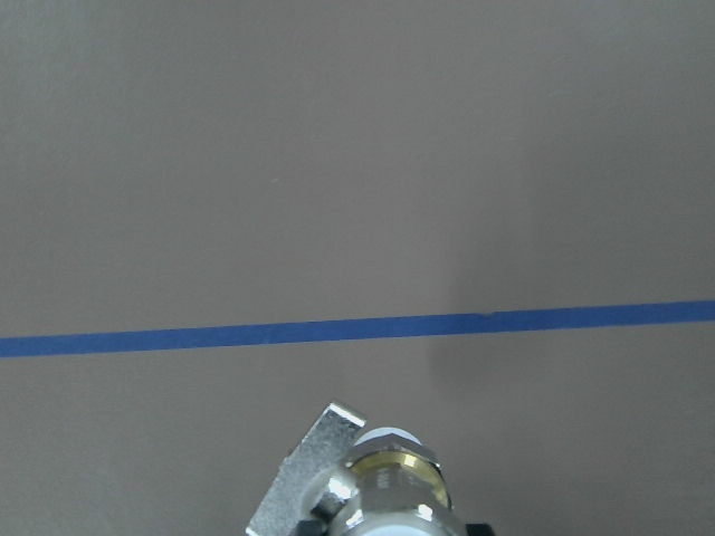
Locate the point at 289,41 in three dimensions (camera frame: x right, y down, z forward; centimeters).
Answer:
(-3.7, -12.5, 28.5)

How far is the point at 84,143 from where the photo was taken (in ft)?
0.968

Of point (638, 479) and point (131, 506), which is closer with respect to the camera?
point (638, 479)

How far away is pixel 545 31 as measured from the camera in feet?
0.905

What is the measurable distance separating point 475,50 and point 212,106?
14.7cm

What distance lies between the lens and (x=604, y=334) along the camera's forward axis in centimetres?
28.4

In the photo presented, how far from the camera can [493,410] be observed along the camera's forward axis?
290 mm

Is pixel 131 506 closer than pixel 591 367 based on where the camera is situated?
No

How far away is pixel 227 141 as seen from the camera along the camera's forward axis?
11.43 inches

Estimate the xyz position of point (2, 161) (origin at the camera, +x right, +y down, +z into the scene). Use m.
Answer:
(-0.205, -0.063, 0.298)

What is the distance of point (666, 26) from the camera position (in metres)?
0.272

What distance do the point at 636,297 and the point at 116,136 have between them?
302 mm

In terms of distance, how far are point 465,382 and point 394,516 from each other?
0.504 feet

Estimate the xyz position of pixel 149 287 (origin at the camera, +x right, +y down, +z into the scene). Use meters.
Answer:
(-0.120, 0.010, 0.298)

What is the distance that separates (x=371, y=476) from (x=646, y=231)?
20.6 centimetres

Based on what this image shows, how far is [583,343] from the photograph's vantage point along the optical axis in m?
0.285

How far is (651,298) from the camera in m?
0.281

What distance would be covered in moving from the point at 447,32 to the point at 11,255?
278mm

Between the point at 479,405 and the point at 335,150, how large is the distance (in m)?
0.164

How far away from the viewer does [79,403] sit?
1.001ft

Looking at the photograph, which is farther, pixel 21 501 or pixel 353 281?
pixel 21 501
